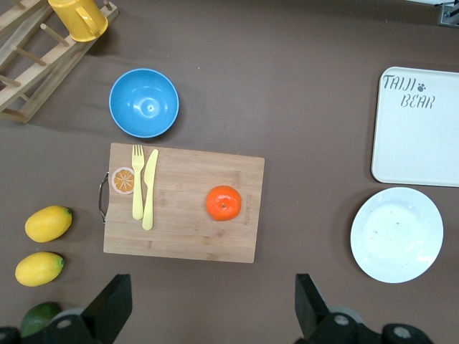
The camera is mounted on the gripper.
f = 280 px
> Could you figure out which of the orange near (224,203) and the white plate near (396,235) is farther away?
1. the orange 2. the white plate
2.
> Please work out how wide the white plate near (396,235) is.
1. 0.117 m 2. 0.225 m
2.
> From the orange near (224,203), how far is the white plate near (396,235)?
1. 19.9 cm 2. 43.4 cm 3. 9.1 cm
2.
